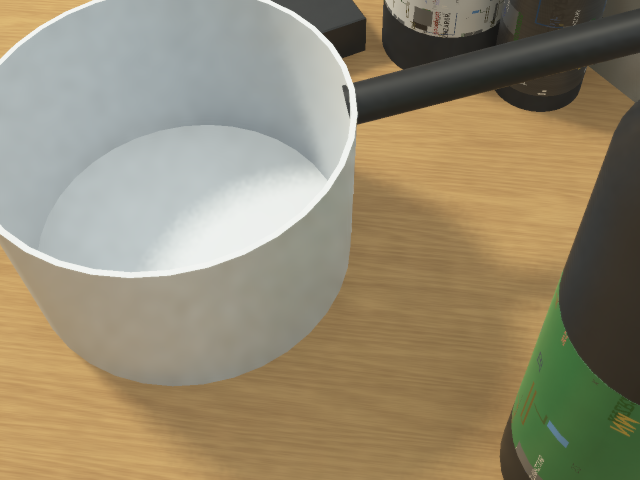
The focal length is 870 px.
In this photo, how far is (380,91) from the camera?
0.45 m

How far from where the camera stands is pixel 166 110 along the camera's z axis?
0.57 metres

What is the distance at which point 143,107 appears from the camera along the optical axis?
566mm

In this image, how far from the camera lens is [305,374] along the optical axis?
48.5 cm

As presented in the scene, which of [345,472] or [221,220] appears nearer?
[345,472]

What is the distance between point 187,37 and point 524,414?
0.977ft

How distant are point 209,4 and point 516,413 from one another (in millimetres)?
285

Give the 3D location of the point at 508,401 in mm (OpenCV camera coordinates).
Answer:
(102, 87, 472)

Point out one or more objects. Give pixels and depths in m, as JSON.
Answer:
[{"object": "pot", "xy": [208, 171], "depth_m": 0.566}]

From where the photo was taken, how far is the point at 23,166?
50.9 cm

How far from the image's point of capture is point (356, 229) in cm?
54.1

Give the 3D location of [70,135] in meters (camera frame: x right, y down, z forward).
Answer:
(-0.155, -0.065, 0.543)

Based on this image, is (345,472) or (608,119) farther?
(608,119)

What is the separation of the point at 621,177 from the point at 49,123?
36.7 centimetres

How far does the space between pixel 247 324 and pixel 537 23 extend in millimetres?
261

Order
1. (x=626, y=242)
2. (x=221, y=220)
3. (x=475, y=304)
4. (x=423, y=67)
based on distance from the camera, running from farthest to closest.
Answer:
(x=221, y=220) > (x=475, y=304) > (x=423, y=67) > (x=626, y=242)

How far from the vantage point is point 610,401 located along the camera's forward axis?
0.31 meters

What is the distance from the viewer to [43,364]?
0.49m
